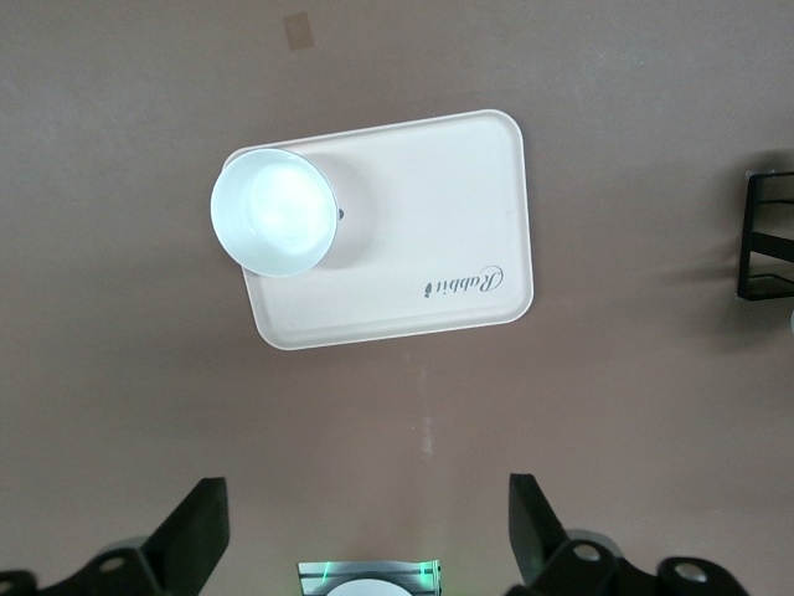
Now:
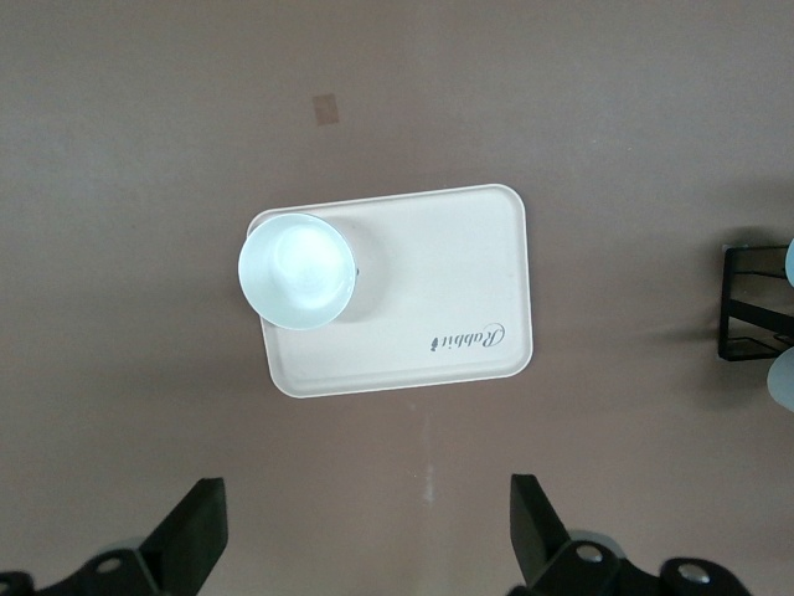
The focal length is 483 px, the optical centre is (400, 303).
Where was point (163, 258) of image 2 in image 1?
[135, 206]
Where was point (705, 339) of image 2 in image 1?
[723, 277]
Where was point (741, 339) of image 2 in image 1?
[763, 276]
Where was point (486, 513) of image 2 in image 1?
[488, 464]
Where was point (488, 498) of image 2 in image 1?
[489, 449]
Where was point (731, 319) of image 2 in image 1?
[752, 254]
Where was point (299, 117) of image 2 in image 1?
[270, 41]
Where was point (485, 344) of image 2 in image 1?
[483, 289]
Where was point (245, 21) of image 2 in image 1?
out of view
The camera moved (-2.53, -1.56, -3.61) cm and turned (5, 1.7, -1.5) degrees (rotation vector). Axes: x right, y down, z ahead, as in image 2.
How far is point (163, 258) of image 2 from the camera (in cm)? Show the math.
Same point in image 1: (135, 206)
Lens distortion: small
With the camera's turn undone = (135, 206) rotated by (-5, -1.7, 1.5) degrees = (122, 241)
Disparity in x = 122 - 163 = -41 px
Pixels from centre = 122 - 400 = -278 px
Depth = (focal length * move right - pixels from centre * move ahead) / disparity = (483 * (-2.53) - (-278) * (-3.61)) / (-41) = (-1221.99 - 1003.58) / (-41) = -2225.57 / (-41) = 54.3 cm
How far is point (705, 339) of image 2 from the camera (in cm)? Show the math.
Same point in image 1: (723, 277)
Lens distortion: small
With the camera's turn undone = (723, 277) rotated by (-5, -1.7, 1.5) degrees = (703, 327)
Disparity in y = 327 - 339 = -12 px
Pixels from centre = 327 - 303 = 24 px
Depth = (focal length * move down - pixels from centre * move ahead) / disparity = (483 * (-1.56) - 24 * (-3.61)) / (-12) = (-753.48 - (-86.64)) / (-12) = -666.84 / (-12) = 55.6 cm
